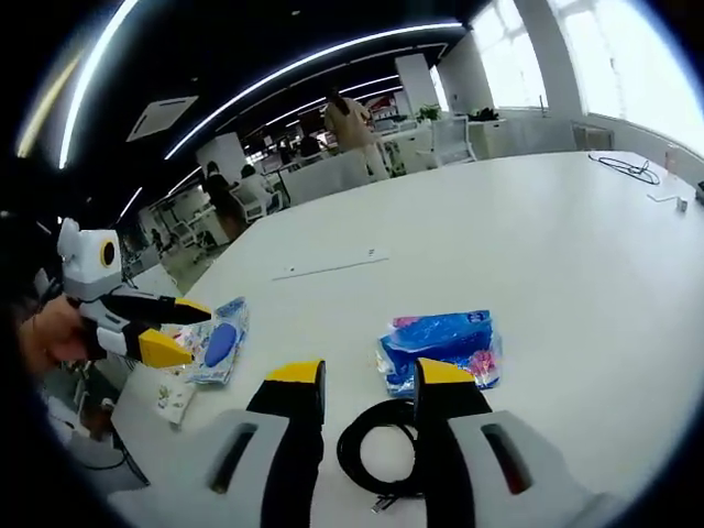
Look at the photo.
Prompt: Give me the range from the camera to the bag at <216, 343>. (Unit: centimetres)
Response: I'd say 37.5 cm.

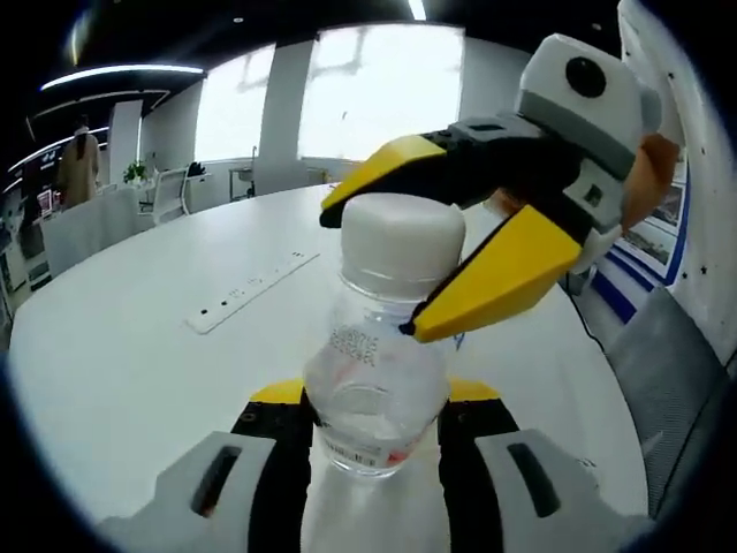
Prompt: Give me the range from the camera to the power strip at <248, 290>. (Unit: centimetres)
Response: I'd say 32.8 cm.

